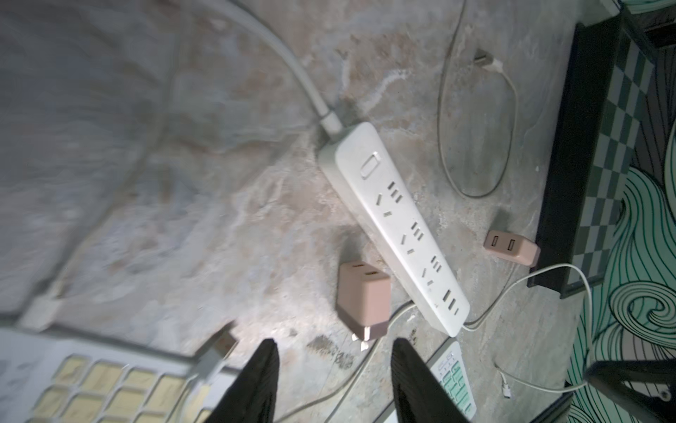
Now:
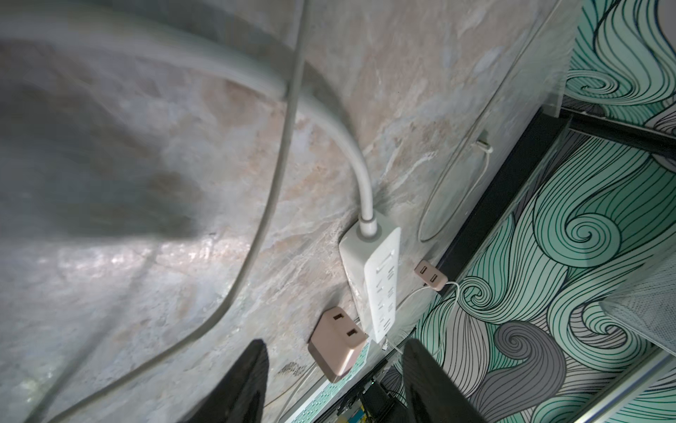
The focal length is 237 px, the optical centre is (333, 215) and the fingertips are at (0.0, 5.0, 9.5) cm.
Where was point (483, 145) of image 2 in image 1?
[483, 61]
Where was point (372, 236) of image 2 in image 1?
[338, 135]
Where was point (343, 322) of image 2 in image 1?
[362, 268]
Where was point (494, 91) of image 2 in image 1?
[460, 5]
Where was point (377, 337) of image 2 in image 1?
[442, 318]
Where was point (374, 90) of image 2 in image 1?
[287, 4]
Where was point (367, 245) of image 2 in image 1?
[335, 145]
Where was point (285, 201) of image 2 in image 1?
[232, 100]
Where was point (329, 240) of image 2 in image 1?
[304, 157]
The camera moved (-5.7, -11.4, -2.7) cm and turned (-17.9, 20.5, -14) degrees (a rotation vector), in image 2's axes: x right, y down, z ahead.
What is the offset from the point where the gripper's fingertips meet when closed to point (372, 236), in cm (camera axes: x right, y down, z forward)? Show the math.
In image 1: (338, 135)
Lens distortion: small
Corrected for the turn = (338, 135) rotated by (17.9, -20.5, 14) degrees = (278, 26)
Disparity in y = 26 - 236 = -210 px
Pixels from centre = 26 - 215 = -189 px
Depth = (focal length * move down - pixels from centre * move ahead) / disparity = (237 * (-11.4) - (-189) * (-2.7)) / (-210) = (-2701.8 - 510.3) / (-210) = -3212.1 / (-210) = 15.3 cm
Right of the camera = (x - centre x) * depth / focal length = (372 - 333) * 15.3 / 237 = 2.5 cm
Down from the camera = (y - centre y) * depth / focal length = (236 - 215) * 15.3 / 237 = 1.4 cm
From the fingertips = (right, down, depth) - fingertips = (2.5, 1.4, 15.3) - (0.0, 5.0, 9.5) = (2.5, -3.6, 5.8) cm
Would the fingertips close on that exact spot? no
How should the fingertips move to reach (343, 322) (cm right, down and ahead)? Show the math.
In image 1: (362, 268)
Lens distortion: small
Corrected for the turn = (362, 268) rotated by (17.9, -20.5, 14) degrees = (272, 188)
Disparity in y = 188 - 322 = -134 px
Pixels from centre = 188 - 215 = -27 px
Depth = (focal length * move down - pixels from centre * move ahead) / disparity = (237 * (-11.4) - (-27) * (-2.7)) / (-134) = (-2701.8 - 72.9) / (-134) = -2774.7 / (-134) = 20.7 cm
Right of the camera ≈ 0.8 cm
Down from the camera ≈ 8.8 cm
From the fingertips = (right, down, depth) - fingertips = (0.8, 8.8, 20.7) - (0.0, 5.0, 9.5) = (0.8, 3.8, 11.2) cm
Would the fingertips close on that exact spot? no
